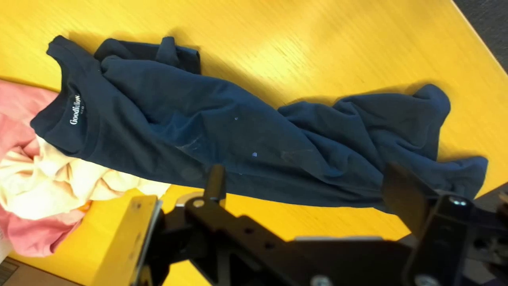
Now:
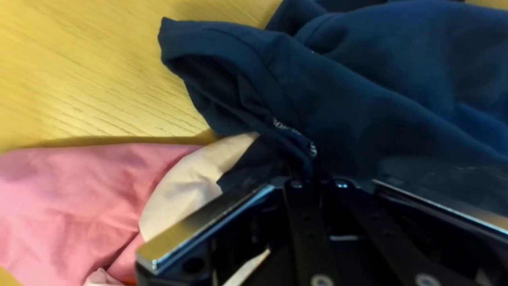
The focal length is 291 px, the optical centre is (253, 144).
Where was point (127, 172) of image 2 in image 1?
[35, 102]
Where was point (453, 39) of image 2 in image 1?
[170, 81]
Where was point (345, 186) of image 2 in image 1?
on the gripper
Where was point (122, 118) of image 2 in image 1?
[37, 75]
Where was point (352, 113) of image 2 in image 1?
[120, 102]
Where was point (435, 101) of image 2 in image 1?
[160, 106]
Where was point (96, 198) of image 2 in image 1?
[18, 110]
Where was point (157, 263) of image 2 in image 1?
on the gripper
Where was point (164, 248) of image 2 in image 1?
on the gripper
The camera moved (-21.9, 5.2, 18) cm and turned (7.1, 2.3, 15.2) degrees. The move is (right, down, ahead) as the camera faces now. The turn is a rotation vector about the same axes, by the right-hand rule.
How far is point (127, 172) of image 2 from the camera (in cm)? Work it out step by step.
Same point in image 1: (35, 102)
Lens distortion: small
With the camera's turn undone = (35, 102) rotated by (-7.1, -2.3, -15.2) degrees = (17, 199)
Parallax in x = 17 - 127 = -110 px
Pixels from centre = 17 - 253 = -236 px
Depth = (focal length * move right - pixels from centre * move ahead) / parallax = (291 * (-21.9) - (-236) * 18) / (-110) = (-6372.9 - (-4248)) / (-110) = -2124.9 / (-110) = 19.3 cm
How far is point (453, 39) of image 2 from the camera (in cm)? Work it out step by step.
Same point in image 1: (170, 81)
Lens distortion: small
With the camera's turn undone = (170, 81) rotated by (-7.1, -2.3, -15.2) degrees = (150, 142)
Parallax in x = 150 - 453 = -303 px
Pixels from centre = 150 - 253 = -103 px
Depth = (focal length * move right - pixels from centre * move ahead) / parallax = (291 * (-21.9) - (-103) * 18) / (-303) = (-6372.9 - (-1854)) / (-303) = -4518.9 / (-303) = 14.9 cm
